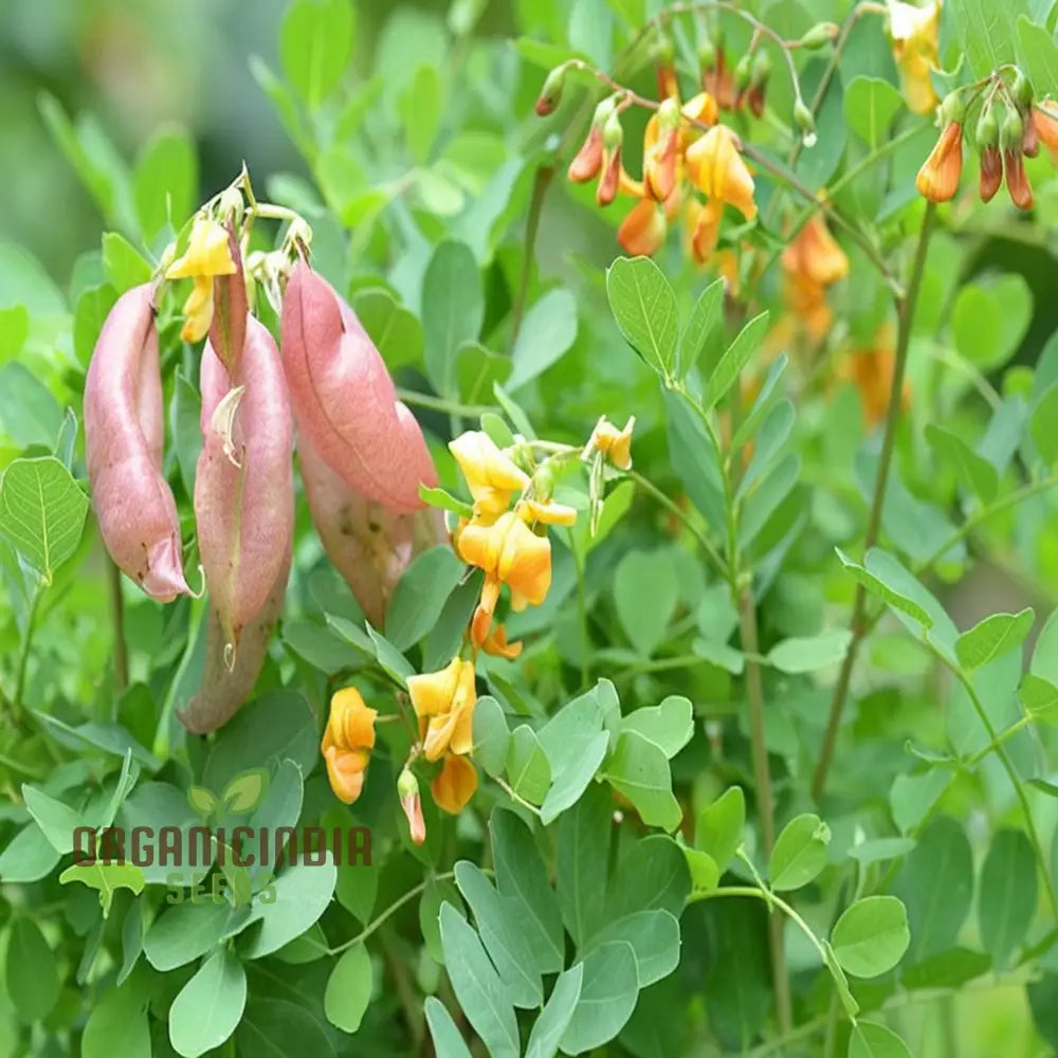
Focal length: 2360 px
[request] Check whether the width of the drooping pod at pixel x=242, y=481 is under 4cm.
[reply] yes
